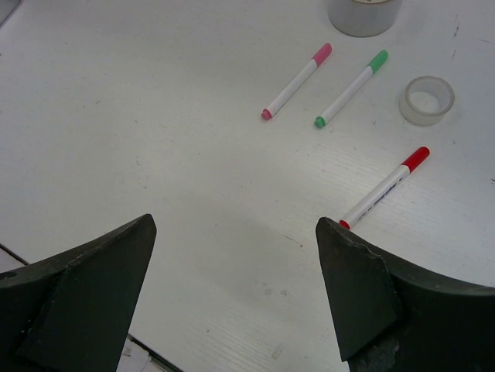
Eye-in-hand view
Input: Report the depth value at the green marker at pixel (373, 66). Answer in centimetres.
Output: Roughly 34.6cm
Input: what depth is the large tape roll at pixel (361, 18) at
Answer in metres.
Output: Roughly 0.347m
